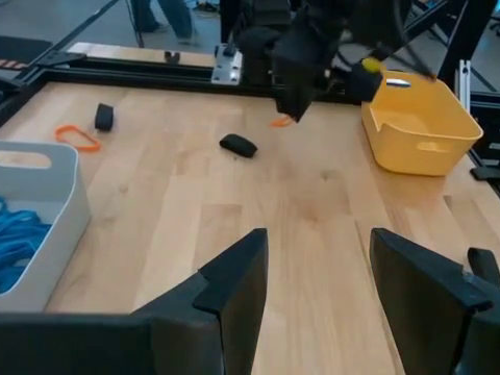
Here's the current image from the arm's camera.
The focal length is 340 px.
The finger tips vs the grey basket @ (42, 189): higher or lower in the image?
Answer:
The finger tips are lower in the image.
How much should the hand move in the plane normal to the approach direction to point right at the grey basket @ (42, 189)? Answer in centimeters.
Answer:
It's 28.1 centimetres left and 6.8 centimetres down in the gripper's frame.
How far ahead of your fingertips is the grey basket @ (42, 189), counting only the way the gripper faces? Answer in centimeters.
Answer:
About 24.7 centimetres, forward only.
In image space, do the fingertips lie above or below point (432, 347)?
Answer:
The fingertips appear above point (432, 347) in the photo.
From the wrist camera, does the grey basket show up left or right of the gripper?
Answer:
Left, no doubt.
